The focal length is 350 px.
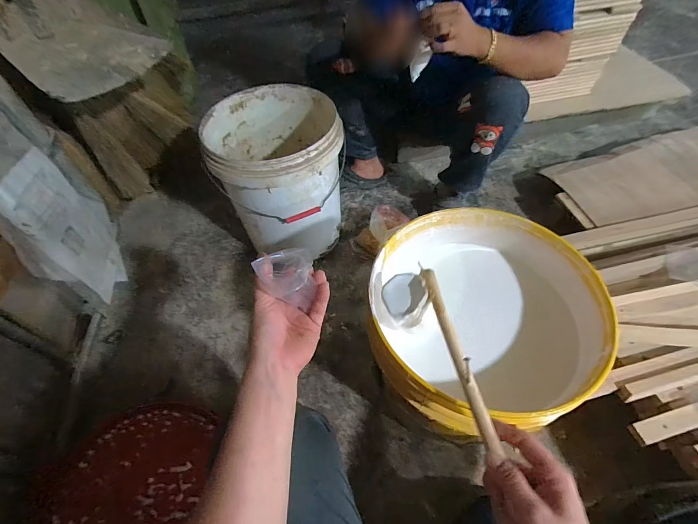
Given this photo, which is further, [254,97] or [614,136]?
[614,136]

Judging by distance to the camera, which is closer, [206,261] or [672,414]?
[672,414]

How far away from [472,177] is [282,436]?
771 mm

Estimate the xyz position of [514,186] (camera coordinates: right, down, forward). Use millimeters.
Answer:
(532, -242, 1114)

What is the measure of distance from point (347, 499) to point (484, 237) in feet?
1.459

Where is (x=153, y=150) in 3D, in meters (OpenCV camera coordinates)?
(-0.629, -0.360, 1.113)

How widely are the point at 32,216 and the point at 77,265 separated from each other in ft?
0.387

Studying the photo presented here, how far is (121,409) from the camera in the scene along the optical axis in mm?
702

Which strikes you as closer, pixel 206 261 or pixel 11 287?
pixel 11 287

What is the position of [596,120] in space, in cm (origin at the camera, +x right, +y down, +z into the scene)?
(91.7, -52.5, 128.5)

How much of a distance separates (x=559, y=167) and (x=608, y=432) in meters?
0.763

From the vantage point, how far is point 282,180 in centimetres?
70.7

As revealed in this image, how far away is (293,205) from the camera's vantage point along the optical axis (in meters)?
0.772

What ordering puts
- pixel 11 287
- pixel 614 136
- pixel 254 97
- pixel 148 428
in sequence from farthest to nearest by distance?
pixel 614 136 > pixel 254 97 > pixel 148 428 > pixel 11 287

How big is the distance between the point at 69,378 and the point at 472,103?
40.18 inches

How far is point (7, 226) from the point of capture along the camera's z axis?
1.951 ft

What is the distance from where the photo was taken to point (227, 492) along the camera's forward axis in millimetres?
284

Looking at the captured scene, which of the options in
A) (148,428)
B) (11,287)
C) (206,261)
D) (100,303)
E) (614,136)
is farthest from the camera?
(614,136)

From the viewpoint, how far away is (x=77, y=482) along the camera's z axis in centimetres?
59.8

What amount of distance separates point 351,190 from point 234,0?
1.385 meters

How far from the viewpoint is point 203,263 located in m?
1.006

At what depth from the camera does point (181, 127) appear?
1.096 meters

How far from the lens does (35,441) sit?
596 millimetres
